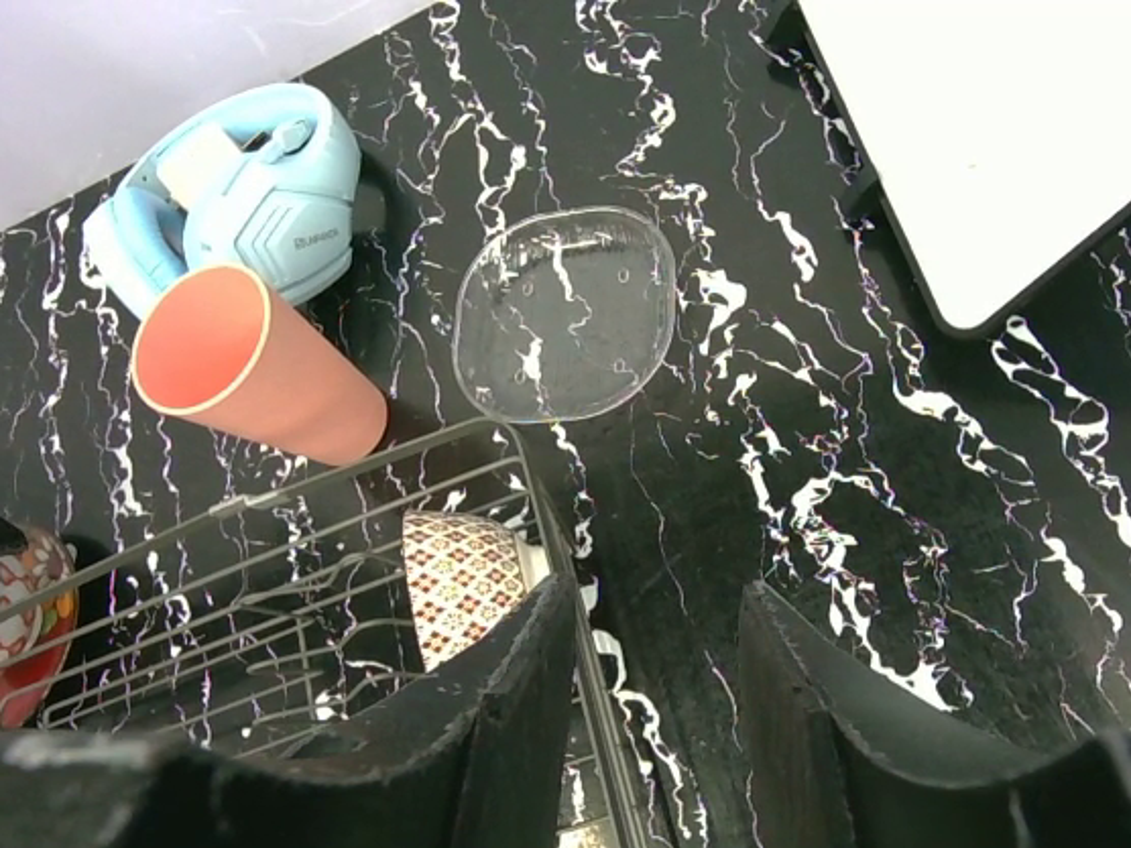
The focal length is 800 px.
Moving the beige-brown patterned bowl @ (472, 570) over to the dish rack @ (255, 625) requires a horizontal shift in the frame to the left.
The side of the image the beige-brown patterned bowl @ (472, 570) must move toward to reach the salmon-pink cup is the left.
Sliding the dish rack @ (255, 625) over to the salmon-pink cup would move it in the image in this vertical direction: up.
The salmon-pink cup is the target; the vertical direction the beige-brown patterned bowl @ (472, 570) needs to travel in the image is up.
